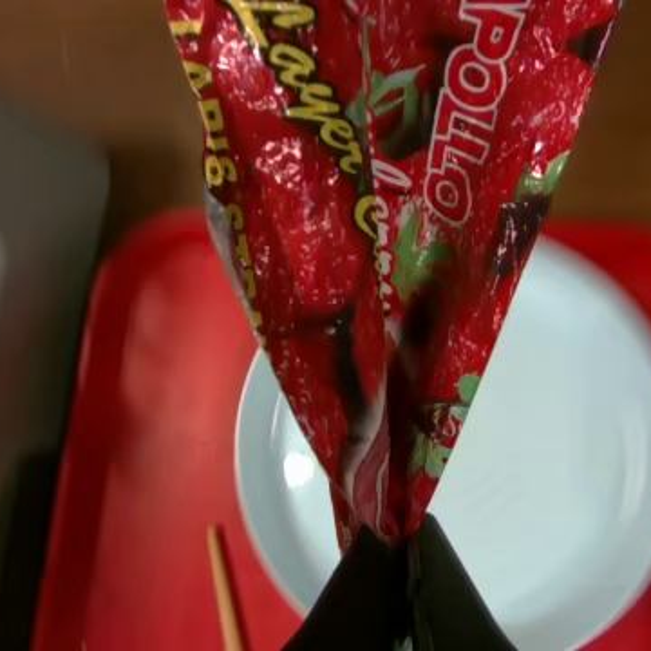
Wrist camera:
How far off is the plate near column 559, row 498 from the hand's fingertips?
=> 17.0 centimetres.
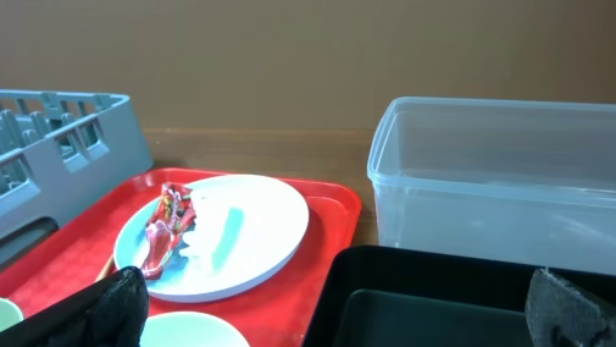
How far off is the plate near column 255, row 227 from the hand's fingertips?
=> 32.7 centimetres.
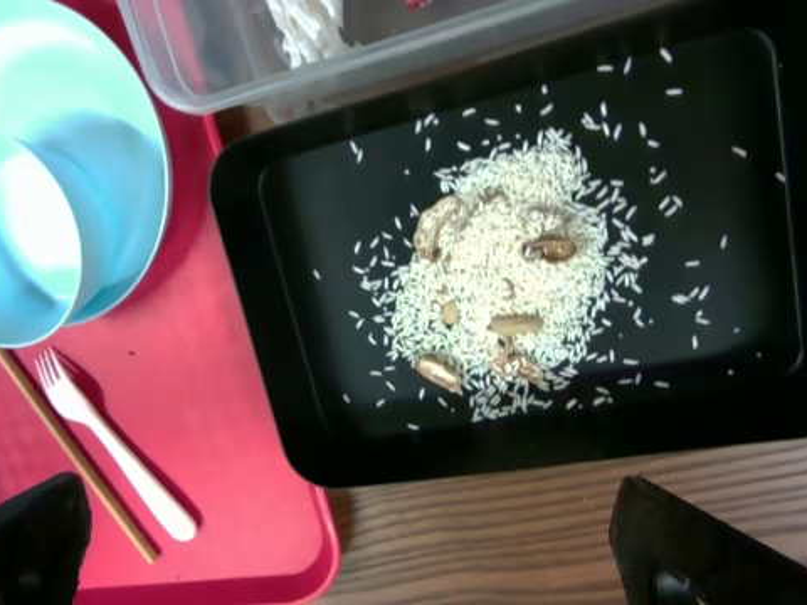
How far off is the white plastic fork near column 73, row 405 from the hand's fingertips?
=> 31.7 centimetres.
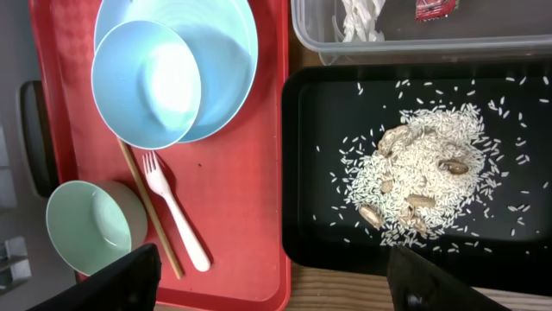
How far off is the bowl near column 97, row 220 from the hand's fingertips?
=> 36.1 centimetres.
